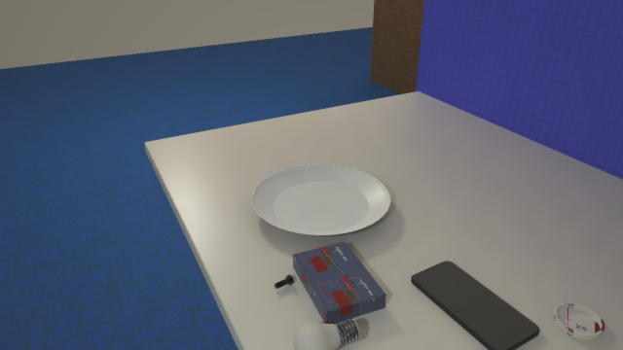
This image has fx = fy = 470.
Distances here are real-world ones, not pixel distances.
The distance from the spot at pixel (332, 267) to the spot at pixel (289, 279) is 62 mm.
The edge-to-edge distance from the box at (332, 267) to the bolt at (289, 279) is 11 mm.
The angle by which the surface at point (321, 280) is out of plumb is 90 degrees.
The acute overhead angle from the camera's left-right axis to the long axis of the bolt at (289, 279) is 35 degrees.
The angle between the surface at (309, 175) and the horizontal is 26 degrees.
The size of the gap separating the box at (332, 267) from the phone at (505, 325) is 58 mm.
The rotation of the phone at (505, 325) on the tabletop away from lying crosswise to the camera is 60 degrees.
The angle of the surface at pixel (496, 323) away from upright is 90 degrees.
